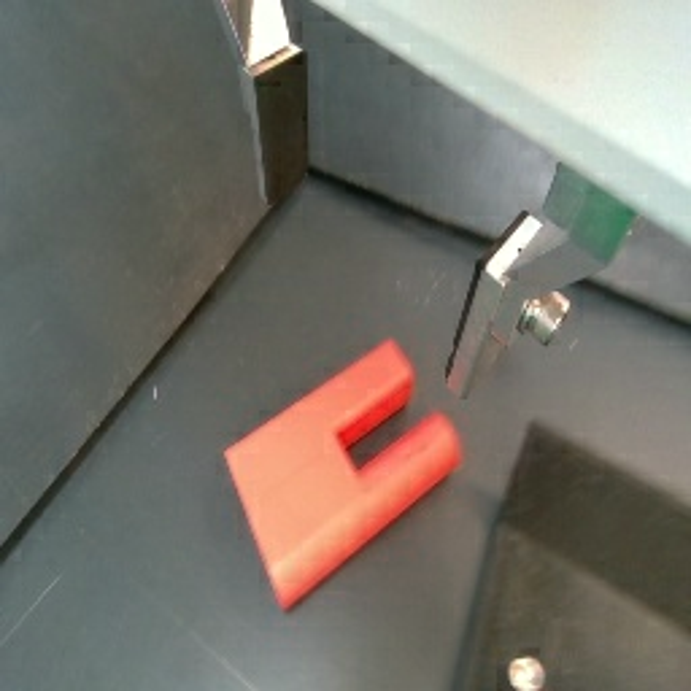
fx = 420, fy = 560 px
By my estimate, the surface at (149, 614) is 19.5 cm from the camera.
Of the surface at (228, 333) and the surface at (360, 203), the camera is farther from the surface at (360, 203).
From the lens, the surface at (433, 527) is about 21.1 cm away.
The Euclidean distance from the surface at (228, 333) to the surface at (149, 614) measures 12.9 cm.
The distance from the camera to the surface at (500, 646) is 17.9 cm.
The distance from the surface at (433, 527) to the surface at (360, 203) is 19.9 cm.
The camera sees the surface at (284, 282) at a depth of 29.6 cm.
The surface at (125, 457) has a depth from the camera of 23.4 cm.
